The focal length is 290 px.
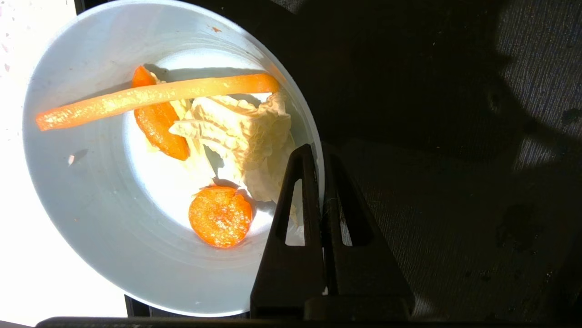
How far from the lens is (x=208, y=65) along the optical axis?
0.504 feet

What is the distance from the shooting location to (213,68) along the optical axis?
0.506ft

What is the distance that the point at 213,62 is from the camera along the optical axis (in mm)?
153

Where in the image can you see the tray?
[455, 182]

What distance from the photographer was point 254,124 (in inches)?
6.03
